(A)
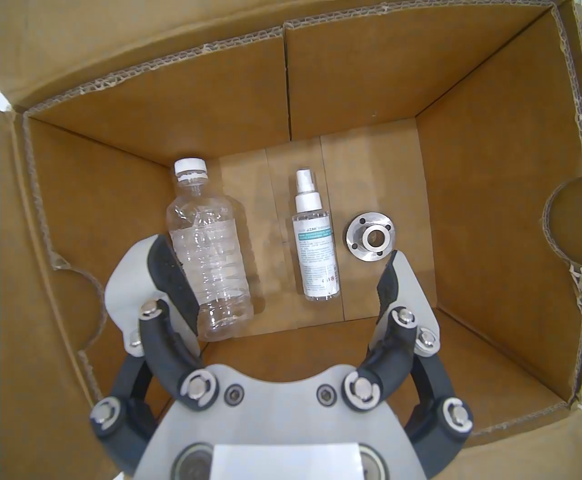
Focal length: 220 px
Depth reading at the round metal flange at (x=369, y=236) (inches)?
9.7

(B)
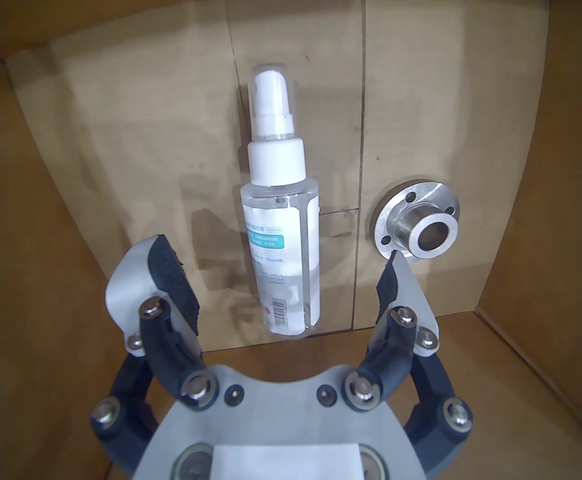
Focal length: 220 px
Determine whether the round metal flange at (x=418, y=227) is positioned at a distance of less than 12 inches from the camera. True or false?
True

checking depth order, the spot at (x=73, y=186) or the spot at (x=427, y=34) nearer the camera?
spot at (x=427, y=34)

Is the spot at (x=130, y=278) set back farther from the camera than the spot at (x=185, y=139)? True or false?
False

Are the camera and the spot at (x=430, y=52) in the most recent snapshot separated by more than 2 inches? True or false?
True

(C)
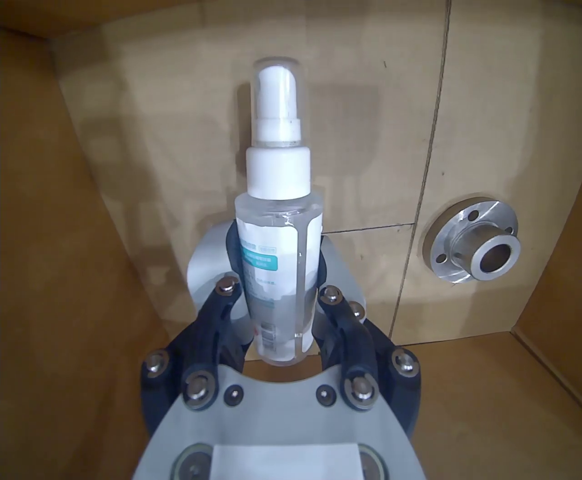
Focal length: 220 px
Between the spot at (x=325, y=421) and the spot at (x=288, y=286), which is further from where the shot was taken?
spot at (x=288, y=286)

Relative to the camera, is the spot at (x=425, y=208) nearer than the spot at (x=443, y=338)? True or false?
True

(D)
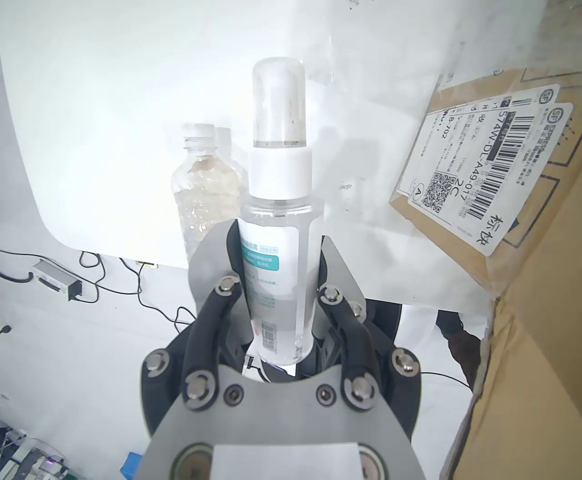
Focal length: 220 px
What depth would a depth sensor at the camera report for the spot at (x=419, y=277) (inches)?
11.1

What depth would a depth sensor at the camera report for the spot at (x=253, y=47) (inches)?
7.6

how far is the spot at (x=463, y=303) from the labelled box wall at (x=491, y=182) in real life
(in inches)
10.6

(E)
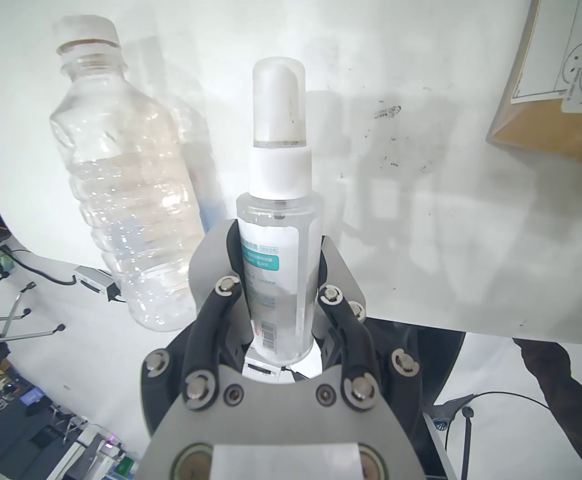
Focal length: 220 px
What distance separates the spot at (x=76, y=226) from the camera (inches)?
8.4

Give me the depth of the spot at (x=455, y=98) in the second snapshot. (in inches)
4.7

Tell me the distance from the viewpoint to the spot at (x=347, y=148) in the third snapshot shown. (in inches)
5.5

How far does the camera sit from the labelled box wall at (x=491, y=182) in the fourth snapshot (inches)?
3.9

